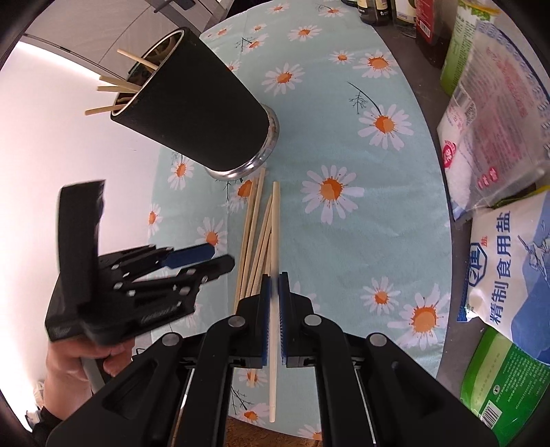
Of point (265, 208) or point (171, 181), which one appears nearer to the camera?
point (265, 208)

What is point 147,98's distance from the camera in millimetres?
112

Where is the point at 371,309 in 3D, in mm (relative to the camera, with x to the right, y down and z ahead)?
(92, 76, 173)

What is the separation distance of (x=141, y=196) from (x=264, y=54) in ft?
4.63

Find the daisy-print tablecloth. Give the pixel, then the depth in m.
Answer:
(361, 240), 0.186 m

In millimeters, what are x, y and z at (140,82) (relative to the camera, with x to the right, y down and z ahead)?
(-140, -155, 150)

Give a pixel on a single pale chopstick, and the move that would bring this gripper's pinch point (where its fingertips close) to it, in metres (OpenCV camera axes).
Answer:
(274, 240), offset (0.000, -0.028, 0.013)

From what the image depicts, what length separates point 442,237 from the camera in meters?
0.15

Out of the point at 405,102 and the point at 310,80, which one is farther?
the point at 310,80

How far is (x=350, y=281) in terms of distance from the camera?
0.18 metres

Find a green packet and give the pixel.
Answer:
(505,388)

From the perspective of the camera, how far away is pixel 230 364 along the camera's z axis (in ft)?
0.20

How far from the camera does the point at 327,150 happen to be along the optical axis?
20.9 cm

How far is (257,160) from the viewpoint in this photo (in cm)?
23.8

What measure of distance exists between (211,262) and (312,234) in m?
0.10

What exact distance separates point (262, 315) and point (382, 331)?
0.15 meters

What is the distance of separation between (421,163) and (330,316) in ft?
0.58

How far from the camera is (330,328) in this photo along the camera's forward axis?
74 mm

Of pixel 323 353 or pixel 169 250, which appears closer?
pixel 323 353

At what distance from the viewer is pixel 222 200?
0.26m
